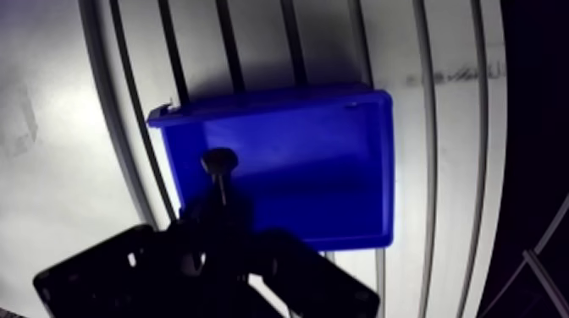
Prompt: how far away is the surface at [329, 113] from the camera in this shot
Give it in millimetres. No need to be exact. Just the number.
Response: 249

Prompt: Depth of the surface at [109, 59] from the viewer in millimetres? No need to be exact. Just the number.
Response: 258

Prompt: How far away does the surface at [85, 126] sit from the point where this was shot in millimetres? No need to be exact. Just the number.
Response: 272

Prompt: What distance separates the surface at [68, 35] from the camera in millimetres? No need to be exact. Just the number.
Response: 238

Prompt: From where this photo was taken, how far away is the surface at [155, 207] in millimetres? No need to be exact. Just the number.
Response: 313

